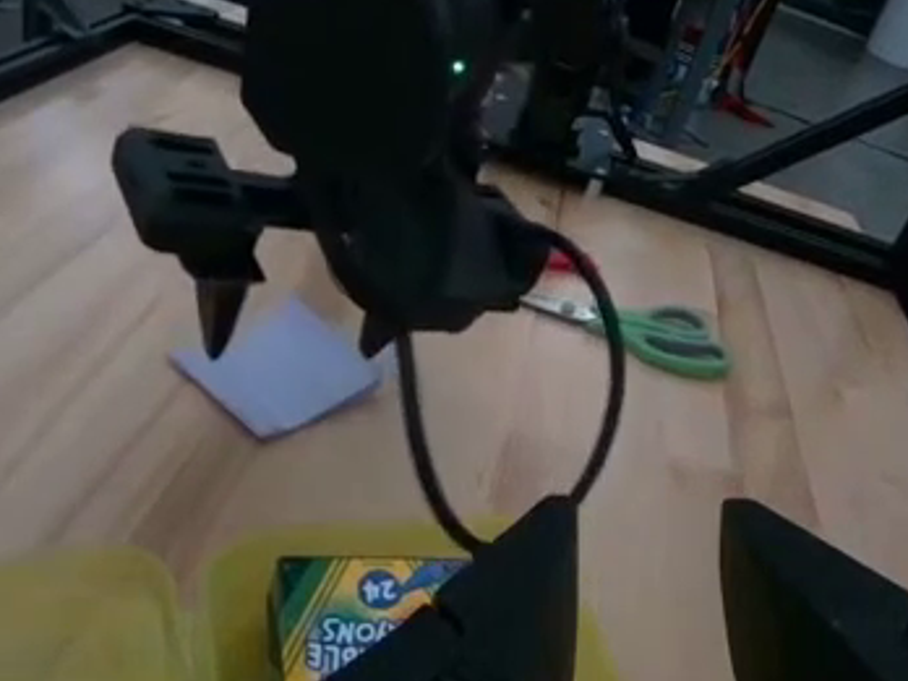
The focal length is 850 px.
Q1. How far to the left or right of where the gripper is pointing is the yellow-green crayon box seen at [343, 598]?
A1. I'd say 9.4 cm to the left.

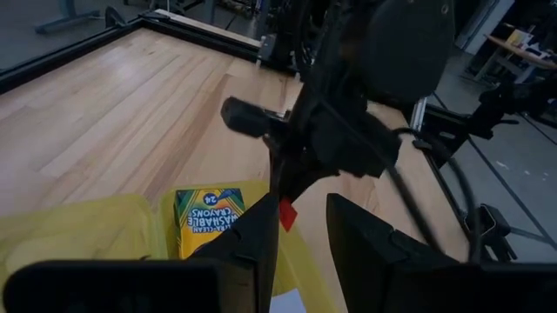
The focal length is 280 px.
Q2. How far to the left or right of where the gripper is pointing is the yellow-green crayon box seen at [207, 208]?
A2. I'd say 8.7 cm to the left.

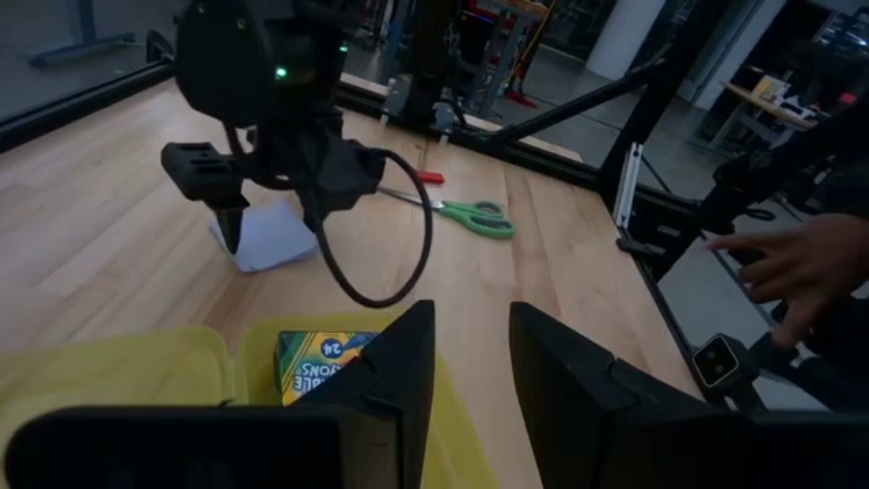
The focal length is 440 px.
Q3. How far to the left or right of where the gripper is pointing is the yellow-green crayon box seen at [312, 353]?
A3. I'd say 9.4 cm to the left.

